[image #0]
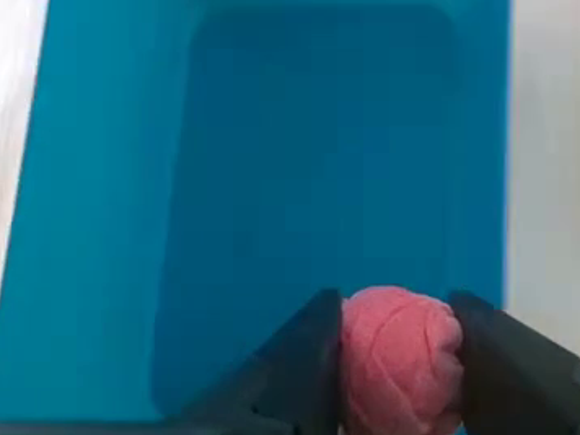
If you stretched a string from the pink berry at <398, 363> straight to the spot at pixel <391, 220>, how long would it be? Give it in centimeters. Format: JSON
{"estimate_cm": 10.8}
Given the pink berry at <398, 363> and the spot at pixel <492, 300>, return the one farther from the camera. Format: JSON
{"estimate": "spot at pixel <492, 300>"}
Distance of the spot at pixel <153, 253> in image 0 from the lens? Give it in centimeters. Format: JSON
{"estimate_cm": 20.1}
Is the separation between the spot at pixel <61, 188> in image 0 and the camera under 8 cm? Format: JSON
{"estimate": false}
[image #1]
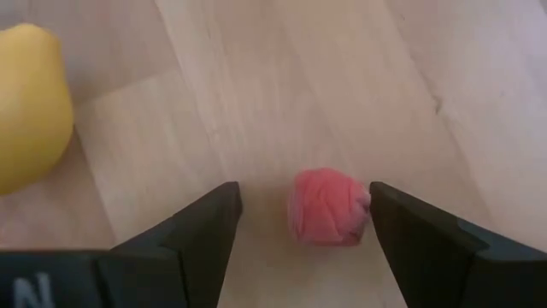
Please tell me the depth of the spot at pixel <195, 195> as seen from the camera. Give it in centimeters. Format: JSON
{"estimate_cm": 11.4}
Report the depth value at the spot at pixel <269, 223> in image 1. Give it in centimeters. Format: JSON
{"estimate_cm": 11.5}
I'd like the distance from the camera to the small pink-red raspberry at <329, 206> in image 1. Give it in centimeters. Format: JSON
{"estimate_cm": 9.7}
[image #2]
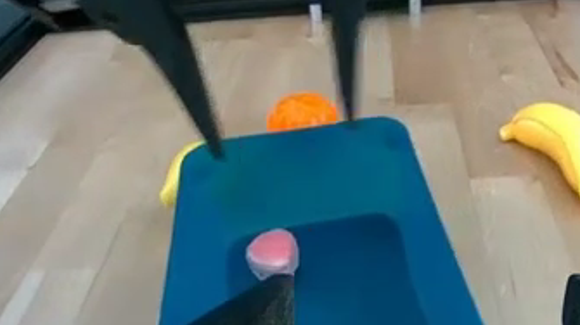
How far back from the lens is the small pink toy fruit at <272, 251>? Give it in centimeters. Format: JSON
{"estimate_cm": 30.9}
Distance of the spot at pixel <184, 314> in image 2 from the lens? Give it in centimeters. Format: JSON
{"estimate_cm": 25.6}
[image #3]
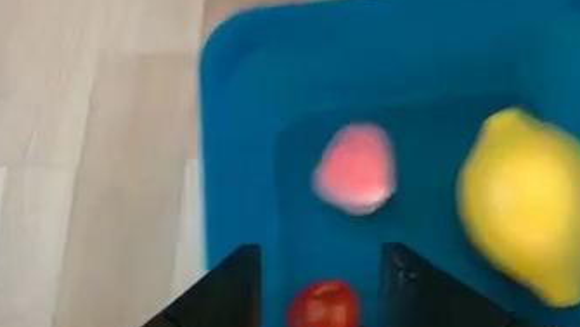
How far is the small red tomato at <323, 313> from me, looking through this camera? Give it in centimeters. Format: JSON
{"estimate_cm": 18.5}
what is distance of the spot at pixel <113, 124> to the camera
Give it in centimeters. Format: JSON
{"estimate_cm": 24.0}
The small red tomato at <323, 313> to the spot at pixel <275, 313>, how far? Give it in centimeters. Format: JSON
{"estimate_cm": 2.4}
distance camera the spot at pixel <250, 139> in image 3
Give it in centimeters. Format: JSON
{"estimate_cm": 20.0}
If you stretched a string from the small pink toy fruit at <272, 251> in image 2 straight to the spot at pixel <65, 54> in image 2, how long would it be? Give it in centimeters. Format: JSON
{"estimate_cm": 42.6}
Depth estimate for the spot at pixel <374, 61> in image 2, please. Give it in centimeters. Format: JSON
{"estimate_cm": 53.0}
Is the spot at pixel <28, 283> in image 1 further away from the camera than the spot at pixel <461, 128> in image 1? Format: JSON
{"estimate": false}
